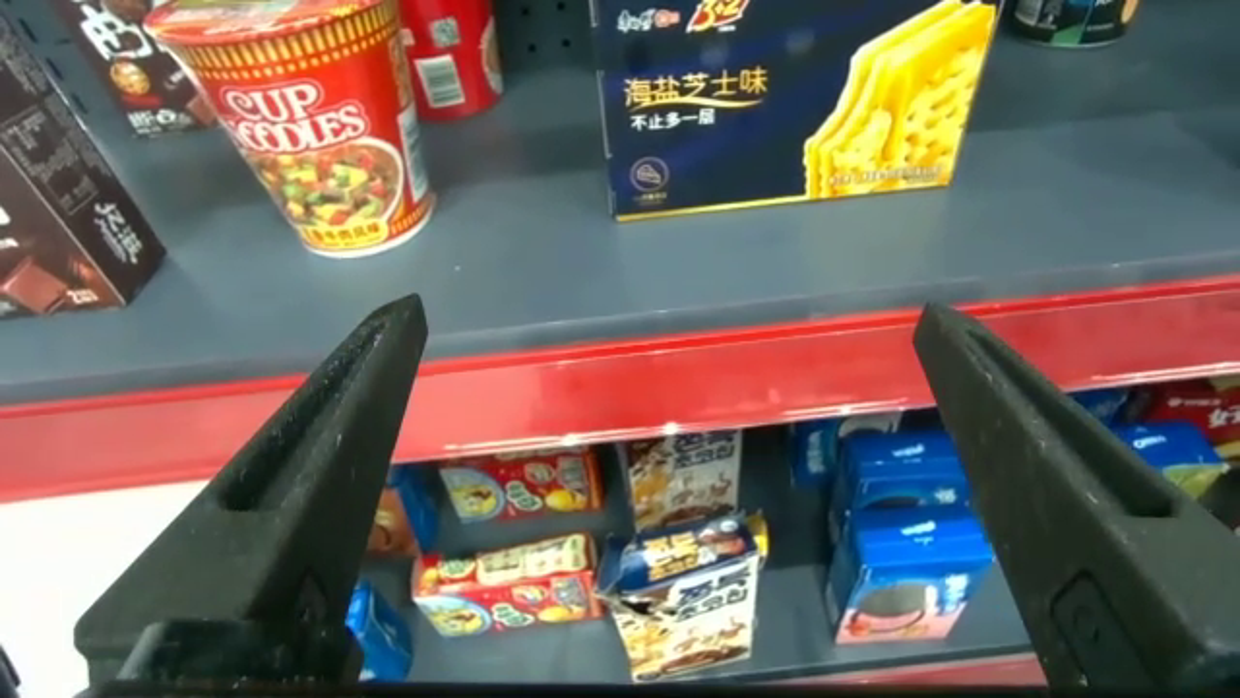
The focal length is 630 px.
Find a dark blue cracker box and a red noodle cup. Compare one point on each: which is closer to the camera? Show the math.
Dark blue cracker box: pixel (901, 472), depth ≈ 52.8 cm
Red noodle cup: pixel (299, 66), depth ≈ 23.3 cm
Comparison: 23.3 < 52.8
Closer to the camera: red noodle cup
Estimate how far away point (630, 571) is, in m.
0.46
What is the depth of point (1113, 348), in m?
0.26
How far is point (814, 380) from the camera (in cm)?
25.3
